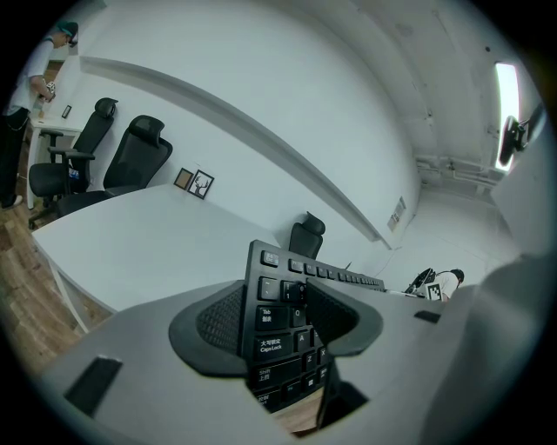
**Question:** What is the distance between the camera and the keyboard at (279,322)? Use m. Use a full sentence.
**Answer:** From the lens, the keyboard at (279,322) is about 0.082 m away.

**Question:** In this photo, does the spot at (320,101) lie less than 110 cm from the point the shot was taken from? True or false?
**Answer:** True.

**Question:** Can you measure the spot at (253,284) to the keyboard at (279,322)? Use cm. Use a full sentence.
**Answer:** A straight line from the spot at (253,284) to the keyboard at (279,322) would be 3.5 cm long.

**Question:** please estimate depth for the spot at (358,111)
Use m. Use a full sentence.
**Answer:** Looking through the camera, the spot at (358,111) is about 0.708 m away.

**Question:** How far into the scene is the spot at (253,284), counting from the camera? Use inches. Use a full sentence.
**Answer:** Seen from the camera, the spot at (253,284) lies at a depth of 3.4 in.

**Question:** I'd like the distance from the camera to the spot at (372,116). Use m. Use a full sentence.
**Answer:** In camera coordinates, the spot at (372,116) has a depth of 0.759 m.

